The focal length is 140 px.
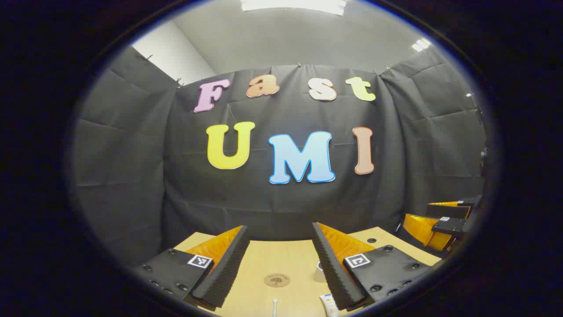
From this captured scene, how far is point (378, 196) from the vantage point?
0.824 meters

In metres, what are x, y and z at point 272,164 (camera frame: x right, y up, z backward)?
(-0.057, -0.032, -0.925)

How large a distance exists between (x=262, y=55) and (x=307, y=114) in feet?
6.767

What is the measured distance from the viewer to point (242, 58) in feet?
6.215

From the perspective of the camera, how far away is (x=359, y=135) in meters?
0.895

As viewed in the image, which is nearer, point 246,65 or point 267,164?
point 267,164

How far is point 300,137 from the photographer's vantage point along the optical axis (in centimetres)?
93.9

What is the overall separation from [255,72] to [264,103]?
505 mm

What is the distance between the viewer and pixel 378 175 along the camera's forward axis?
33.83 inches

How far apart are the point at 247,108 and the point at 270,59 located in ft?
6.311

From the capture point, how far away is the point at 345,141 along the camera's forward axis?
2.978 feet

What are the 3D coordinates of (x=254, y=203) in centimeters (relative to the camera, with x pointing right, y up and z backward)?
(-18.2, -33.7, -89.8)

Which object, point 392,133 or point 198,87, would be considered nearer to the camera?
point 392,133

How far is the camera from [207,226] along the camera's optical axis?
2.809 ft

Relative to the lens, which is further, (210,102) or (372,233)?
(210,102)

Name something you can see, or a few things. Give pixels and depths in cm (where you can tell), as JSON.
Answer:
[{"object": "round brown coaster", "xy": [276, 280]}, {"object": "white toothpaste tube", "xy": [329, 304]}, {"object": "white toothbrush", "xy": [275, 302]}, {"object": "wooden desktop", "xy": [259, 259], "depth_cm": 48.1}, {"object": "white cup", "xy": [319, 269]}]

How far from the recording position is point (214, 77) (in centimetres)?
111.2

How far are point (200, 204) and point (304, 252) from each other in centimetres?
80.8
